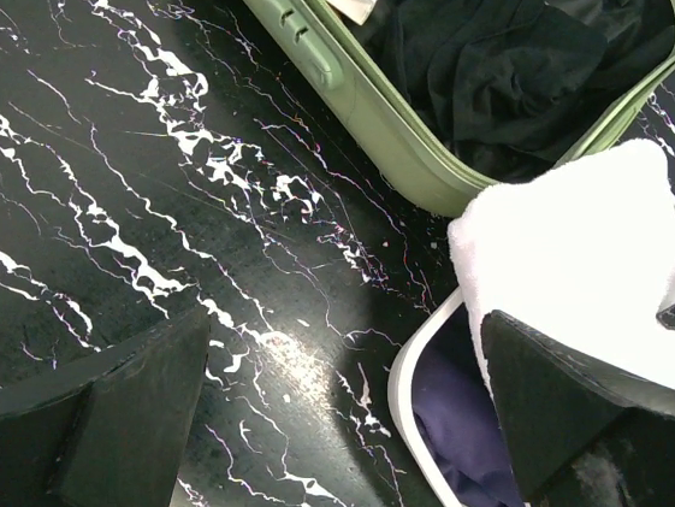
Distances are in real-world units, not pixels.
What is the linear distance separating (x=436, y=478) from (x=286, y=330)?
0.153m

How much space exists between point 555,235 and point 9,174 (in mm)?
379

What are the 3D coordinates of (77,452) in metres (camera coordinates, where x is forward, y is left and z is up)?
(0.079, 0.044, -0.033)

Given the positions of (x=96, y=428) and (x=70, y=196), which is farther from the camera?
(x=70, y=196)

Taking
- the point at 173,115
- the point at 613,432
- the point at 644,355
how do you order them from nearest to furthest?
the point at 613,432
the point at 644,355
the point at 173,115

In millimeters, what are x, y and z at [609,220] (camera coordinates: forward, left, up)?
(318, -189, 23)

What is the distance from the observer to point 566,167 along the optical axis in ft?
1.034

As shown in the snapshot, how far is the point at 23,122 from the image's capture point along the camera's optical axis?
1.141 feet

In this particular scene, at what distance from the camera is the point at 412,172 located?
35.0 cm

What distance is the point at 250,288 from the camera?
371 millimetres

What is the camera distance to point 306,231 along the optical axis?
39.7cm

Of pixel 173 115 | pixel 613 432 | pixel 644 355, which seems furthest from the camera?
pixel 173 115

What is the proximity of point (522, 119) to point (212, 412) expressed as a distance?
1.159 feet

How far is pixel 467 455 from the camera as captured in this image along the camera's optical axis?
0.997 feet

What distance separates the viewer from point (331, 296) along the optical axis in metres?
0.390

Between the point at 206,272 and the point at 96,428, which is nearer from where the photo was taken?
the point at 96,428

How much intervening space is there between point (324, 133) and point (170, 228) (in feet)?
0.521

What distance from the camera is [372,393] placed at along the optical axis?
0.382 metres

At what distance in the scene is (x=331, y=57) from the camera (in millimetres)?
332

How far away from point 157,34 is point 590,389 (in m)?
0.424

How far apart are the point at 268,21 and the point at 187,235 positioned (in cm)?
17.4

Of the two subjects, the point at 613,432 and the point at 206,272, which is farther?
the point at 206,272

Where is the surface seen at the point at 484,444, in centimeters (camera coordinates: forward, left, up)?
(29.8, -9.5, -12.4)
